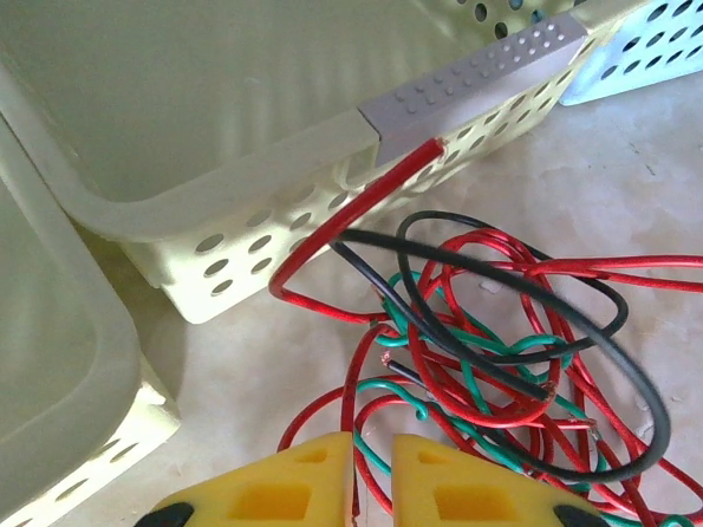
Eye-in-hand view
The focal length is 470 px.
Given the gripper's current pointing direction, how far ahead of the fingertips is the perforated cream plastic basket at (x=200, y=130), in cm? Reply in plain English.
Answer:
13.6 cm in the pointing direction.
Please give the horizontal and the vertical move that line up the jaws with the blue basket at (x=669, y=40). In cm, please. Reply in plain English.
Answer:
I'd say 13.8 cm right and 8.1 cm up.
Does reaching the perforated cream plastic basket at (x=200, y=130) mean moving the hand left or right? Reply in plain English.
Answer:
Left, no doubt.
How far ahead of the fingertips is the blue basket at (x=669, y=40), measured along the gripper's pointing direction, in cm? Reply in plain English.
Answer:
17.5 cm in the pointing direction.
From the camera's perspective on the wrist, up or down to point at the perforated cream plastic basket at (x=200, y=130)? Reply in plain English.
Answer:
Up.
